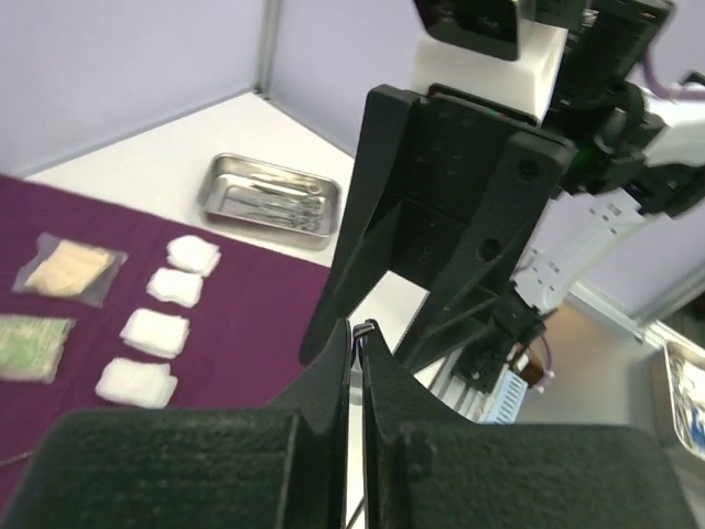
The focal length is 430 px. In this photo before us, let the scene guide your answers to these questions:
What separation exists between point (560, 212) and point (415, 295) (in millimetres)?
363

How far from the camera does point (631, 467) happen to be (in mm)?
31

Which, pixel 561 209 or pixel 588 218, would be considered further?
pixel 561 209

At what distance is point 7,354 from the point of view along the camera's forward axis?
0.480m

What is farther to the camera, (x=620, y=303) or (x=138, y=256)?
(x=620, y=303)

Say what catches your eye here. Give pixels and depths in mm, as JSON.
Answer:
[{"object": "small rectangular steel tray", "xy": [213, 201], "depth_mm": 756}]

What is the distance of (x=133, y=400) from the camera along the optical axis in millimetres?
502

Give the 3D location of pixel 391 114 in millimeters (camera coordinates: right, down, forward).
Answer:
(13, -61, 172)

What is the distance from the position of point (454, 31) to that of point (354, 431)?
0.489ft

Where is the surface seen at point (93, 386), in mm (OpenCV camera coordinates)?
(-319, 142, 509)

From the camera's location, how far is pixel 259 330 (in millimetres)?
624

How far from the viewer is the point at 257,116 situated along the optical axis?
3.157 ft

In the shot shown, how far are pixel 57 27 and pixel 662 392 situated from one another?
113.7cm

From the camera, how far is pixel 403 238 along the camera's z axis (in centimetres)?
21.9

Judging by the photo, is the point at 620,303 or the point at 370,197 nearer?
the point at 370,197

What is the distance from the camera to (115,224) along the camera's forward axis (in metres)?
0.662

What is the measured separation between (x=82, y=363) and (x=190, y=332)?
0.426 ft

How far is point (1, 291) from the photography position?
0.545 meters
